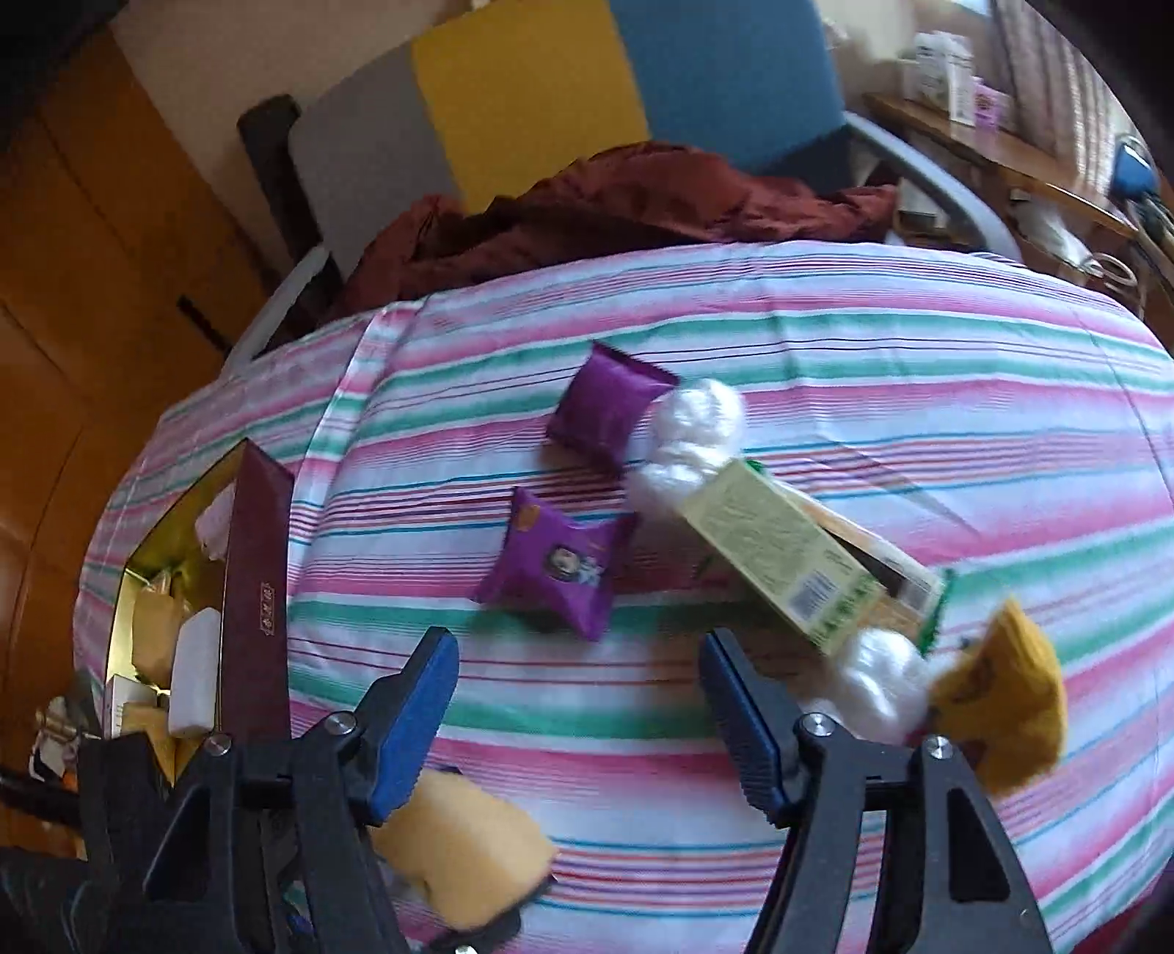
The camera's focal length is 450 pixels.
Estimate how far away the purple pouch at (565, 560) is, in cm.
19.1
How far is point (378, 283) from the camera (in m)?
0.481
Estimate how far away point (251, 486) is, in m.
0.258
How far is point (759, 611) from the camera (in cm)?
17.7
